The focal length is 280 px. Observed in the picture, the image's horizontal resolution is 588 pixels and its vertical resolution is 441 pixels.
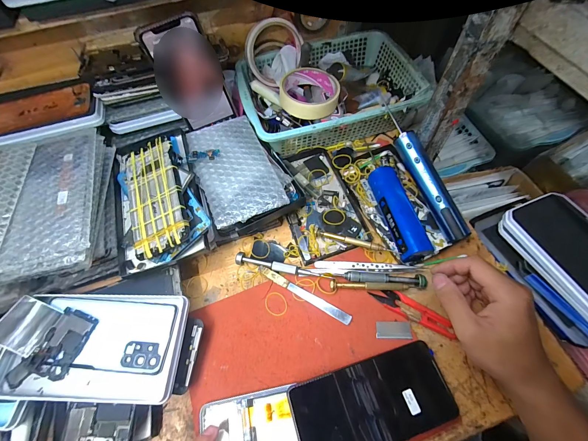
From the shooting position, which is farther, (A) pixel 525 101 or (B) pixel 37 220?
(A) pixel 525 101

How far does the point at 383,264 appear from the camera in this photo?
0.342m

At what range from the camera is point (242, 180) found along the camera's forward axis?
357 mm

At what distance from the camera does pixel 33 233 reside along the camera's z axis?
0.277 meters

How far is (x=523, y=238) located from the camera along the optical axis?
0.338 meters

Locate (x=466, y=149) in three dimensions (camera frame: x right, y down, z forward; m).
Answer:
(0.344, -0.141, 0.555)

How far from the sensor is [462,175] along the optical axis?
51.9 cm

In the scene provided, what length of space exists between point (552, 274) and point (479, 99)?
0.444m

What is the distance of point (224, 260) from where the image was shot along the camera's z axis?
37.6 centimetres

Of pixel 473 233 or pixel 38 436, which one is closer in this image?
pixel 38 436

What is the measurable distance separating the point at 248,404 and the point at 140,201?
26.1 cm

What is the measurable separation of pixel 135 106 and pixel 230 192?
19.8cm

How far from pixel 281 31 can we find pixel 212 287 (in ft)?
1.317

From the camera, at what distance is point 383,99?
43.6cm

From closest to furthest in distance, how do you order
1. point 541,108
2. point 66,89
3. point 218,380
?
1. point 218,380
2. point 66,89
3. point 541,108

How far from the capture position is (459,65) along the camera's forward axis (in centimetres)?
27.9

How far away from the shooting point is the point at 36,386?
0.278m

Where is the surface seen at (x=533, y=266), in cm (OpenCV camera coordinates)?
(28.7, 5.5, 33.3)

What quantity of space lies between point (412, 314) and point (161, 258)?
29.5 centimetres

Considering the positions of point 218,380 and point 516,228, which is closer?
point 218,380

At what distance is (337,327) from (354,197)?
17.9 centimetres

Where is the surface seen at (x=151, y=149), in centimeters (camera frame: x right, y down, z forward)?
(-18.6, -9.3, 36.3)

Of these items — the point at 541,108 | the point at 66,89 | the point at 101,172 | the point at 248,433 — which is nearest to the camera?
the point at 248,433
